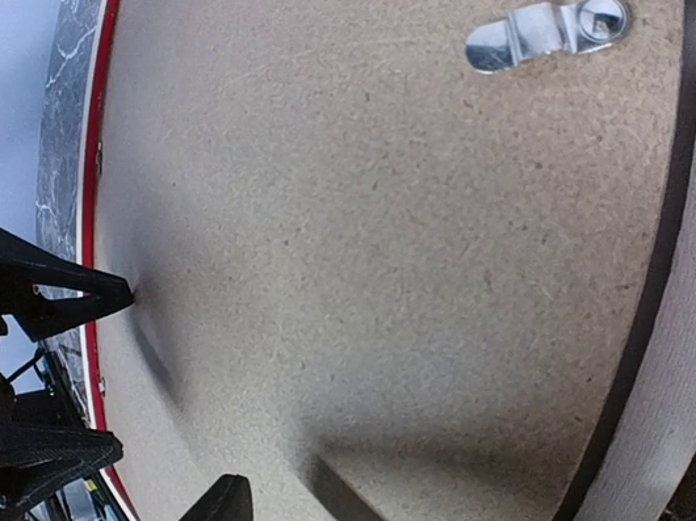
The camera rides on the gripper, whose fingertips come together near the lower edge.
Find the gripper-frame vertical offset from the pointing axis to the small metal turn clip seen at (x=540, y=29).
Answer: Up by 9.6 cm.
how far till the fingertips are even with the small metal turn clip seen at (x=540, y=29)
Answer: About 1.1 cm.
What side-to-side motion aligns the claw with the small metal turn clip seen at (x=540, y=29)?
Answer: Right by 2.8 cm.
